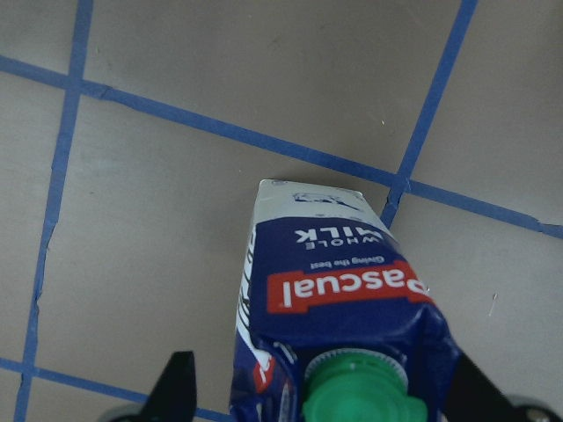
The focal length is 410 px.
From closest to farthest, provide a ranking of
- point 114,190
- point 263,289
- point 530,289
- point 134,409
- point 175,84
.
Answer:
1. point 263,289
2. point 175,84
3. point 114,190
4. point 530,289
5. point 134,409

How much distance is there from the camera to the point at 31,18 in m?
0.264

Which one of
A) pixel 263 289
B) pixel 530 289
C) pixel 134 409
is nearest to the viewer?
pixel 263 289

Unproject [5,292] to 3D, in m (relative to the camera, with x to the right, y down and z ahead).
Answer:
(-0.222, 0.066, 0.319)

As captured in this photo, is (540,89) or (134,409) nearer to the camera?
(540,89)

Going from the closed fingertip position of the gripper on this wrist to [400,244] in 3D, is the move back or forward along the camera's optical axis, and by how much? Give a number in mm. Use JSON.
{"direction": "forward", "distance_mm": 148}

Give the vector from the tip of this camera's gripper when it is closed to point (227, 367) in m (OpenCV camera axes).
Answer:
(-0.060, 0.072, 0.177)

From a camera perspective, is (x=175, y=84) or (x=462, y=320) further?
(x=462, y=320)

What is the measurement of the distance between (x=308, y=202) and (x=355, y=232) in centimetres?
5.2

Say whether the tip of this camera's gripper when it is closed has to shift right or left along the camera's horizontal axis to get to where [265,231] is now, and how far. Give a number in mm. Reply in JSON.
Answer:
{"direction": "left", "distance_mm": 20}

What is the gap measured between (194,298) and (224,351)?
0.053m

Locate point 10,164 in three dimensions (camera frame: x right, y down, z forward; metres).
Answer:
(-0.198, -0.031, 0.291)

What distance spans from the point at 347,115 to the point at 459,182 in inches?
3.77

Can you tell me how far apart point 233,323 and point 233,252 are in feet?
0.202

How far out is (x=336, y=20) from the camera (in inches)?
10.42

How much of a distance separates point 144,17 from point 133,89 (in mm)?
47

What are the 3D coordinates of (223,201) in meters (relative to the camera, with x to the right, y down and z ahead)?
(-0.047, -0.005, 0.298)

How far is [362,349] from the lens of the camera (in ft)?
0.405

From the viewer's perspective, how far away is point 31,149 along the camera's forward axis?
0.288 meters

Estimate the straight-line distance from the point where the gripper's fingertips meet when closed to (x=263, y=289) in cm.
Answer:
4.2

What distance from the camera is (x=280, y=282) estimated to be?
0.468 ft

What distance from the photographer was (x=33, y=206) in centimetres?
29.9

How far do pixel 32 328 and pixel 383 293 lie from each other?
1.035 ft

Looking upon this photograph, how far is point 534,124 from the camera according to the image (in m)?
0.283

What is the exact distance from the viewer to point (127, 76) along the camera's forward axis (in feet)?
0.900

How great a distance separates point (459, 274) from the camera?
31.4cm

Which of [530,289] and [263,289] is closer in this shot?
[263,289]
